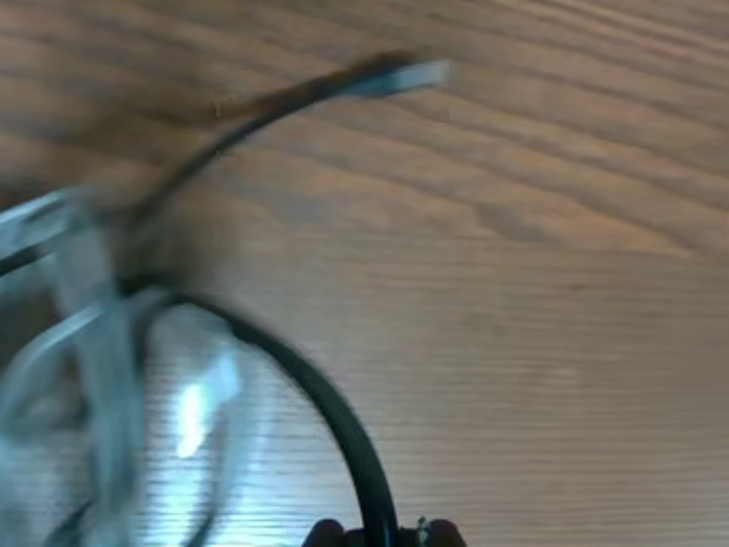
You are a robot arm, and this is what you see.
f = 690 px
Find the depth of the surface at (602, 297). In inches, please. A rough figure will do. 11 inches
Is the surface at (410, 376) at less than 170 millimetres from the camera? No
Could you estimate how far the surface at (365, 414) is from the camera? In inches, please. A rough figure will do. 10 inches
